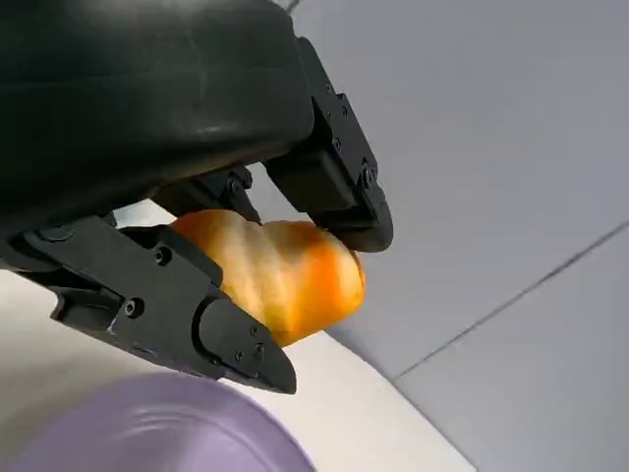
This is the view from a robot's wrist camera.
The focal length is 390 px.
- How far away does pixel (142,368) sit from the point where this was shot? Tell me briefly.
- The depth of pixel (142,368) is 24.3 centimeters.
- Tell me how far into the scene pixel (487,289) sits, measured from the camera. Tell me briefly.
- From where the picture was taken, pixel (487,289) is about 39.2 centimeters away.
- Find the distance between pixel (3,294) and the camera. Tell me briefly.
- Looking through the camera, pixel (3,294) is about 21.3 centimeters away.
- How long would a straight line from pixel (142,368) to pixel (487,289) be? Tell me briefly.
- In the real scene, pixel (142,368) and pixel (487,289) are separated by 32.1 centimeters, point to point.
